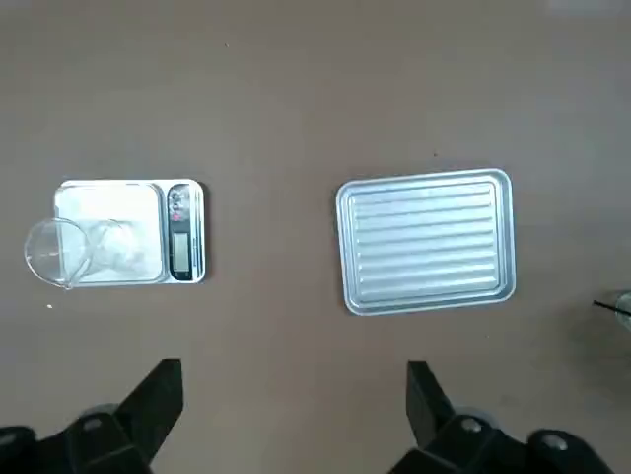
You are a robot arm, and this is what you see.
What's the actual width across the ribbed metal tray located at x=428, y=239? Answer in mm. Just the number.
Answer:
257
